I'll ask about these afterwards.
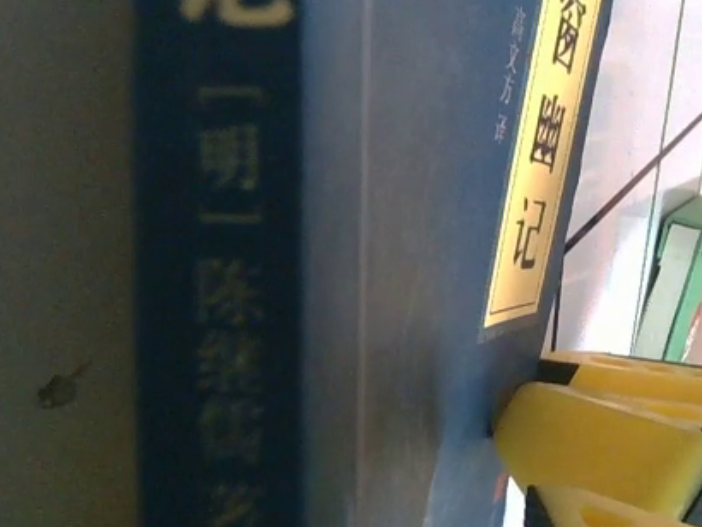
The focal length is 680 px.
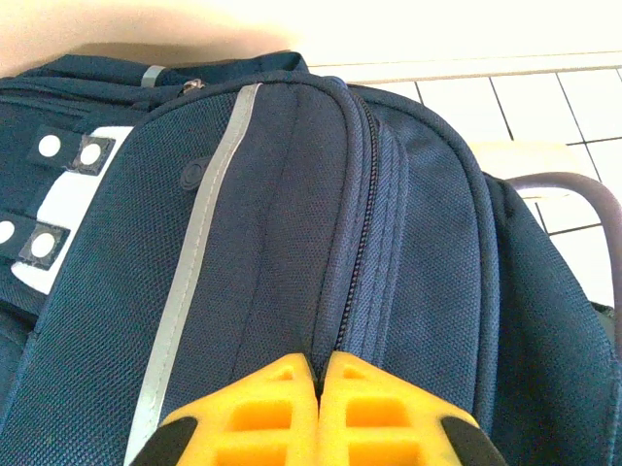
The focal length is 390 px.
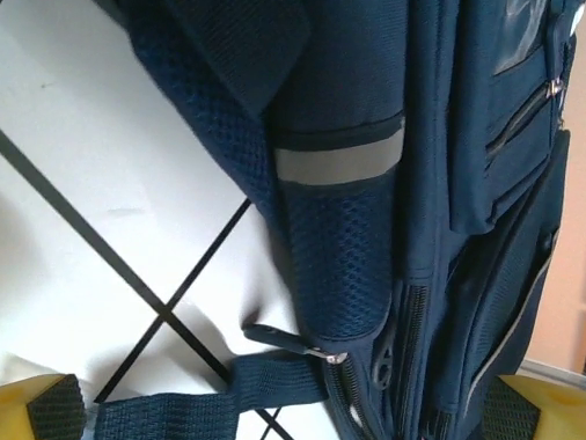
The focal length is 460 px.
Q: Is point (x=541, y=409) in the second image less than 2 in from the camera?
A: nope
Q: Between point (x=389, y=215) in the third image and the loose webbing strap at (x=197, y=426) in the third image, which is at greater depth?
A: Point (x=389, y=215) in the third image is farther.
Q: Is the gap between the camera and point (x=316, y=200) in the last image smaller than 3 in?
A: nope
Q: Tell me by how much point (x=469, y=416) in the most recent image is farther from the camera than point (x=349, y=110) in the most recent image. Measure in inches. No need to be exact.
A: Close to 6 in.
